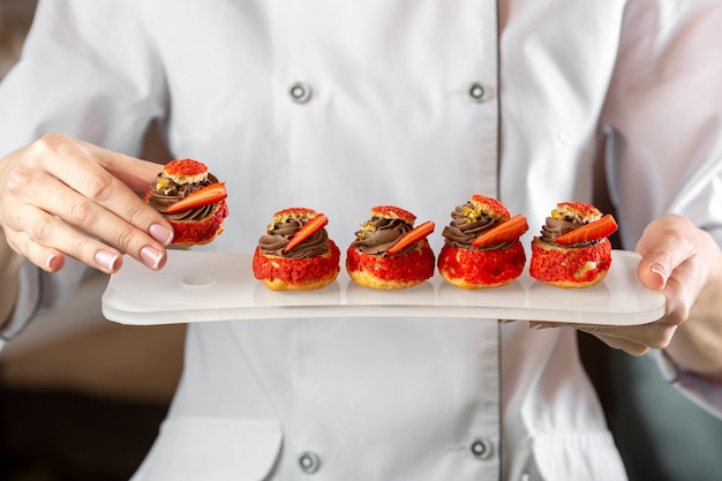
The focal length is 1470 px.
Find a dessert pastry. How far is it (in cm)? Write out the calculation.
Location: (482, 245)
Edges: (464, 287), (499, 202)
Apparent size = sqrt((499 - 464)^2 + (287 - 202)^2) = 92 px
True size: about 5.2 cm
Distance = focal length * true size / apparent size = 1470 * 5.2 / 92 = 83.1 cm
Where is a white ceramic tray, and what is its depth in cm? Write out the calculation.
Location: (343, 297)
Edges: (107, 292), (661, 301)
Apparent size = sqrt((661 - 107)^2 + (301 - 292)^2) = 554 px
True size: about 30.0 cm
Distance = focal length * true size / apparent size = 1470 * 30.0 / 554 = 79.6 cm
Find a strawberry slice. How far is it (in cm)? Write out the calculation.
Location: (589, 232)
Edges: (556, 242), (616, 223)
Apparent size = sqrt((616 - 556)^2 + (242 - 223)^2) = 63 px
True size: about 3.5 cm
Distance = focal length * true size / apparent size = 1470 * 3.5 / 63 = 81.7 cm
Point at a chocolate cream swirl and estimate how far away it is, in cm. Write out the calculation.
Location: (285, 235)
Edges: (258, 239), (328, 242)
Apparent size = sqrt((328 - 258)^2 + (242 - 239)^2) = 70 px
True size: about 3.9 cm
Distance = focal length * true size / apparent size = 1470 * 3.9 / 70 = 81.9 cm
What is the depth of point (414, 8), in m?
0.943
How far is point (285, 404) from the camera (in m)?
0.955
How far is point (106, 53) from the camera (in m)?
0.968
